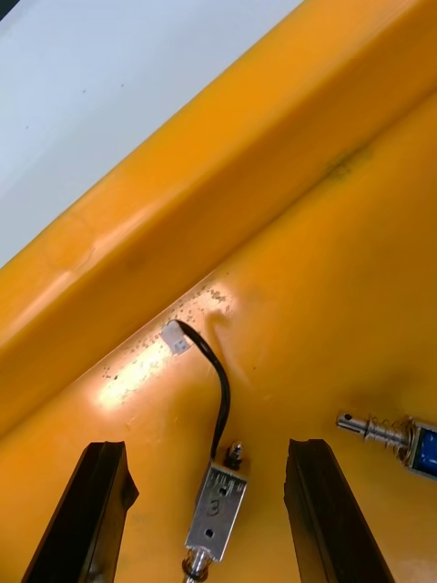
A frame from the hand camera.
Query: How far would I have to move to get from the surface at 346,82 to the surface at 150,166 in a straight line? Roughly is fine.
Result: 4 centimeters
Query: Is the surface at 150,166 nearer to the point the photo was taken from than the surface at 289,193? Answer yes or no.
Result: Yes
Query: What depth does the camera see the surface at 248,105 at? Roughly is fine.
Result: 7 centimeters
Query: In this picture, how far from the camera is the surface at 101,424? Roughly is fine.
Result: 14 centimeters
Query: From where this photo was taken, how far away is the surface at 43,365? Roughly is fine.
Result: 10 centimeters
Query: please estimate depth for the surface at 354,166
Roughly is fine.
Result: 13 centimeters
